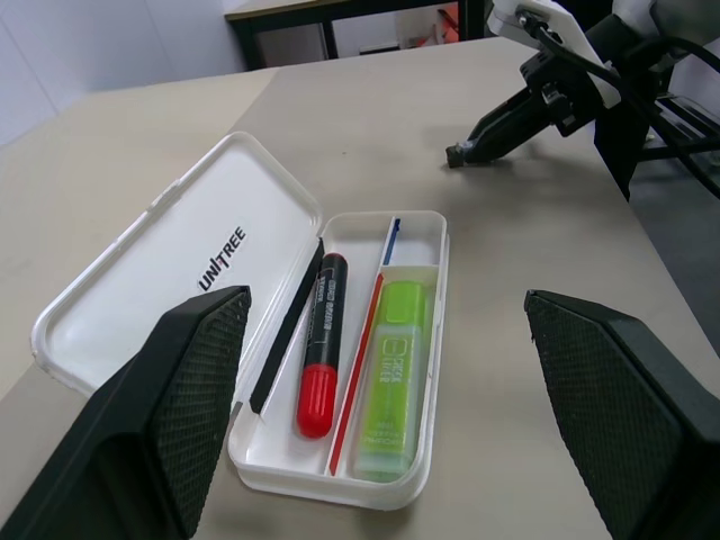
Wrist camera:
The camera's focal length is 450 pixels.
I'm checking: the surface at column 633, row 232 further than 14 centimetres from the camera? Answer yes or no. yes
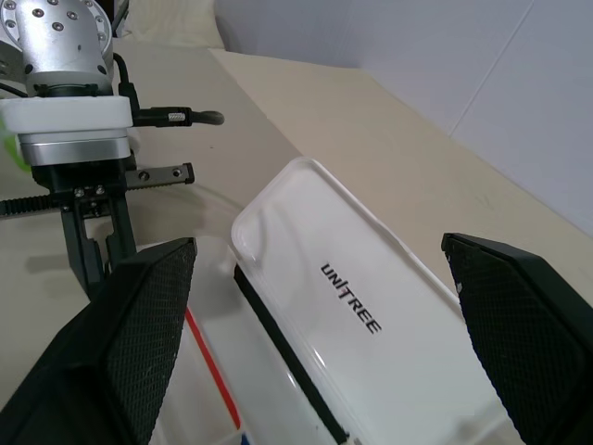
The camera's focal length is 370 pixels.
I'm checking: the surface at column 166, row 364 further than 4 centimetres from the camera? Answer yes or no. yes
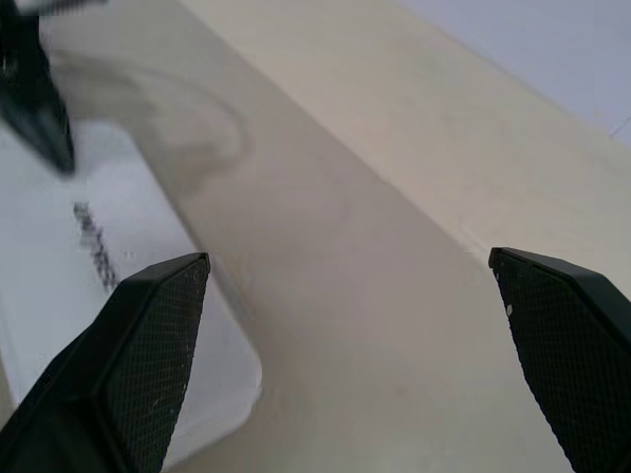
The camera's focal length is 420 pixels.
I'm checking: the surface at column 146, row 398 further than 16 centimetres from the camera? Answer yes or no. no
